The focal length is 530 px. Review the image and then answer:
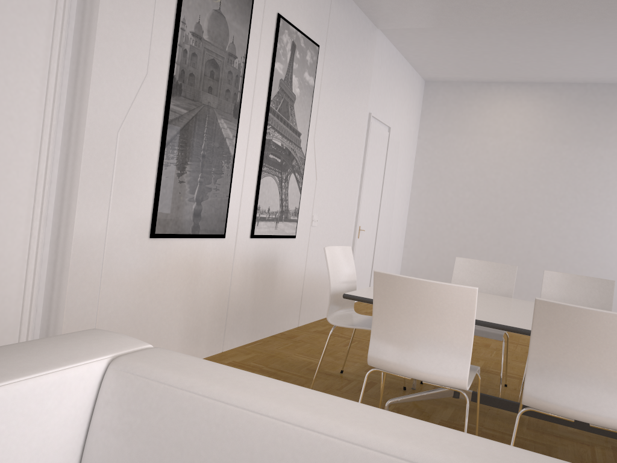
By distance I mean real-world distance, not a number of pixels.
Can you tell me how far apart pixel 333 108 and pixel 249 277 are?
6.66ft

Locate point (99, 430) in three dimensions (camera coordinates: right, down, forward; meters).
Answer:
(-0.38, 0.38, 0.97)

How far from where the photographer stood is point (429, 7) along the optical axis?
538cm

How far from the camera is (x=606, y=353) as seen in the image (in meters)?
2.10

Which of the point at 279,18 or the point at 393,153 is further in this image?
the point at 393,153

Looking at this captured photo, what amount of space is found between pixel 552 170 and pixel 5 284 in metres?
7.58

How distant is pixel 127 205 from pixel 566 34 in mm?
5439

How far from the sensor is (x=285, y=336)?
481 centimetres

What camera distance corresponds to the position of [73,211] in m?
2.71

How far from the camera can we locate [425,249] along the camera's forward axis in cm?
883

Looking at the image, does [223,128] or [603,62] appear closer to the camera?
[223,128]

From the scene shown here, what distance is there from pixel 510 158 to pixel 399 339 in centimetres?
659

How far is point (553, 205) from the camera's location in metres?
8.02

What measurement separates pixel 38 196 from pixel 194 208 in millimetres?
1045

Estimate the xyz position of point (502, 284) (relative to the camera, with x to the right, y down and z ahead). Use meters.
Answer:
(1.50, 0.50, 4.14)

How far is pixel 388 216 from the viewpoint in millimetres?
8034

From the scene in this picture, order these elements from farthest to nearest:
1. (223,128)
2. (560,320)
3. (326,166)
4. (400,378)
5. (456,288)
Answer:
(326,166), (400,378), (223,128), (456,288), (560,320)

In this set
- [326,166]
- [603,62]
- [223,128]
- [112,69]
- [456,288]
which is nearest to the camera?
[456,288]

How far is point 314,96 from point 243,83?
1.21 metres

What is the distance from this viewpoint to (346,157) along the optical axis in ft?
19.1

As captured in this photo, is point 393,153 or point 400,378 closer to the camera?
point 400,378

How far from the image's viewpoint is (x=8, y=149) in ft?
8.23

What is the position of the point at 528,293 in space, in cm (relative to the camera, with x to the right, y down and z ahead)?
(334, 111, 814)
